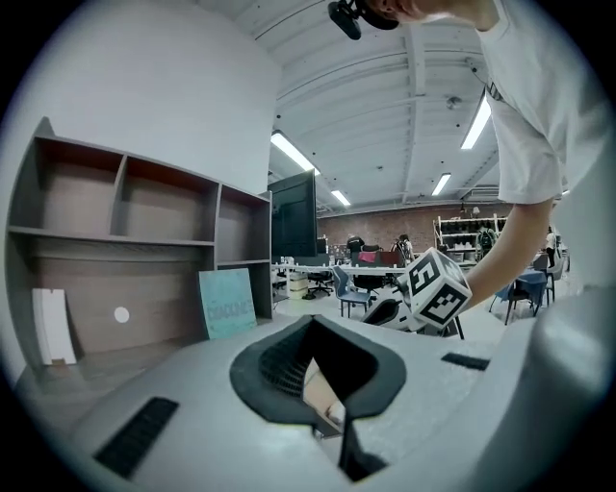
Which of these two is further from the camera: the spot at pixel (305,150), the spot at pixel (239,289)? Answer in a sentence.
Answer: Between the spot at pixel (305,150) and the spot at pixel (239,289), the more distant from the lens is the spot at pixel (305,150).
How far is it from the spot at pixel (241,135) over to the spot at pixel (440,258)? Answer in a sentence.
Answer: The 3D distance between the spot at pixel (241,135) and the spot at pixel (440,258) comes to 94.2 cm.
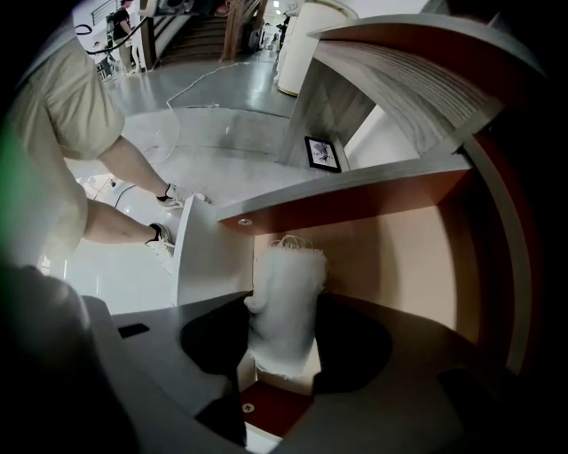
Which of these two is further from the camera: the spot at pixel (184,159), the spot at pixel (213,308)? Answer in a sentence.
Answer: Between the spot at pixel (184,159) and the spot at pixel (213,308), the more distant from the lens is the spot at pixel (184,159).
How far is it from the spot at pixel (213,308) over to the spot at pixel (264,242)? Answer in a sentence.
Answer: The 3D distance between the spot at pixel (213,308) and the spot at pixel (264,242) comes to 9.5 cm.
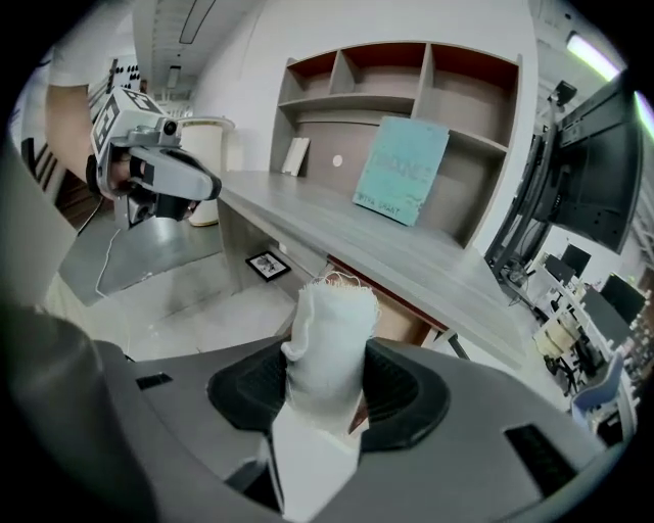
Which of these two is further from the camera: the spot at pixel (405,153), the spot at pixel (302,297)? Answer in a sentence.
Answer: Between the spot at pixel (405,153) and the spot at pixel (302,297), the more distant from the lens is the spot at pixel (405,153).
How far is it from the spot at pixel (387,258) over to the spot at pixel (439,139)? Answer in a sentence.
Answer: The 3D distance between the spot at pixel (387,258) and the spot at pixel (439,139) comes to 32.4 cm.
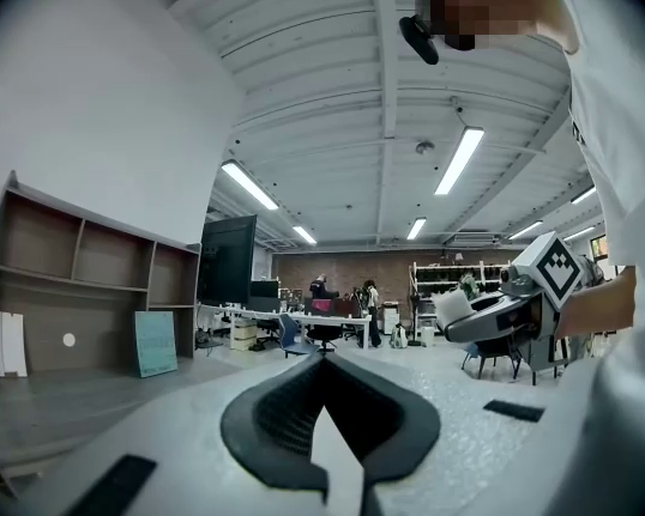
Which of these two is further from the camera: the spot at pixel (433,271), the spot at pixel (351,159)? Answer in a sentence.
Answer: Between the spot at pixel (433,271) and the spot at pixel (351,159), the more distant from the lens is the spot at pixel (433,271).
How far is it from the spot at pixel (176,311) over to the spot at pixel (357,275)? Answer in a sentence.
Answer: The 3D distance between the spot at pixel (176,311) and the spot at pixel (357,275) comes to 458.2 cm.
